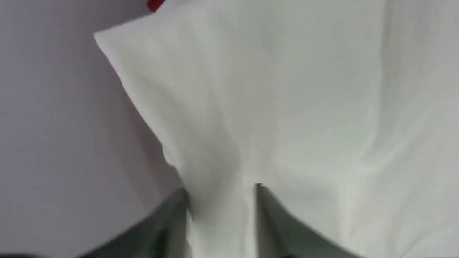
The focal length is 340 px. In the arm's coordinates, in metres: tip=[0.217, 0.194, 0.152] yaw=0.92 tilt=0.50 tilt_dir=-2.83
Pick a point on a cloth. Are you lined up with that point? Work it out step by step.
Cloth: pixel (329, 78)
Going straight down, the gripper lands at: (225, 186)
Gap right in the image ≈ 0.029 m
Gap up in the image ≈ 0.032 m
Image right, in the arm's axes = (cos(yaw), sin(yaw)) = (cos(0.92), sin(0.92)) = (0.606, 0.796)
Image up, in the arm's axes = (-sin(yaw), cos(yaw)) = (-0.796, 0.606)
Move = gap right × image right + gap up × image up = 0.029 × (0.606, 0.796) + 0.032 × (-0.796, 0.606) = (-0.008, 0.042) m
Target = tip + move = (0.217, 0.194) + (-0.008, 0.042) = (0.209, 0.236) m
Distance to move = √((-0.008)² + 0.042²) = 0.043 m
Lined up (within 0.02 m)? 0.043 ≥ 0.02, so no
